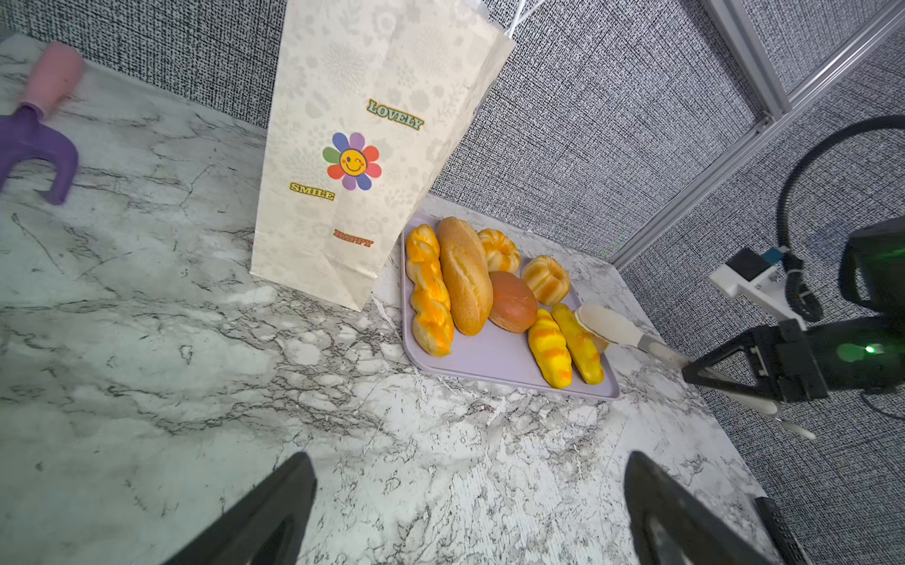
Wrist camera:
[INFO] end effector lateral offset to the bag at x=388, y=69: Left 0.046 meters
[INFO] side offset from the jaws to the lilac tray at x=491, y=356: Right 0.039 meters
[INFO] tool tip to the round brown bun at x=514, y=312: 0.362 meters
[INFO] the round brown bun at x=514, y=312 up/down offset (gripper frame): Down 0.141 meters
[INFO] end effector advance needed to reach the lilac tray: 0.275 meters
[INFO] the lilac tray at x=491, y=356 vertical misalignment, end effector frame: Down 0.173 meters
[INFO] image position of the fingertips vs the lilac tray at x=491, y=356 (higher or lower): Lower
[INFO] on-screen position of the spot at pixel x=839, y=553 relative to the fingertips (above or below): Below
